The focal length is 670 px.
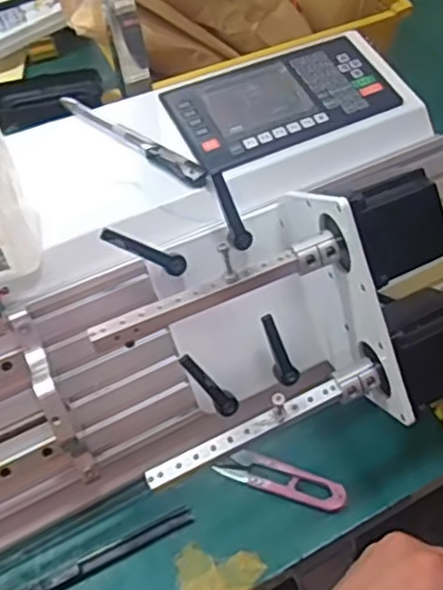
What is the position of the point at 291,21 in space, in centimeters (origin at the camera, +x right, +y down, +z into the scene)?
(7.0, -27.8, 64.8)

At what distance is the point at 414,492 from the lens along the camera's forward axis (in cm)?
47.7

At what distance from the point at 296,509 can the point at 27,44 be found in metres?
0.579

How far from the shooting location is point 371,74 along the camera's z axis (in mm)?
513

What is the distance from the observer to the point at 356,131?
51.4cm

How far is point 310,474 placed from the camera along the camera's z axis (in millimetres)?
483

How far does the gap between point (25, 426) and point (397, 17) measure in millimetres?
523

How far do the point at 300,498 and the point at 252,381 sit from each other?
0.087 m

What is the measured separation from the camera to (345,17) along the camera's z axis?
0.671m

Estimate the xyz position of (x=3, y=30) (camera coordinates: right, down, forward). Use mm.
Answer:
(-235, -292, 752)

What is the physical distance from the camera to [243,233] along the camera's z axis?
43.2 centimetres

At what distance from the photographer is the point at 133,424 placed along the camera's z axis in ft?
1.564

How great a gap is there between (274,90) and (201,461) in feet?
0.934

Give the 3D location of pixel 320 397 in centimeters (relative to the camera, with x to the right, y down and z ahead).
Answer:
(5.9, 5.9, 39.4)

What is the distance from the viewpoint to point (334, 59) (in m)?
0.528

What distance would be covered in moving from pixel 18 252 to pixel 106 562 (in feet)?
0.690

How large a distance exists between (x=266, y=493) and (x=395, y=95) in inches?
12.31

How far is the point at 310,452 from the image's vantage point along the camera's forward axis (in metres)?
0.493
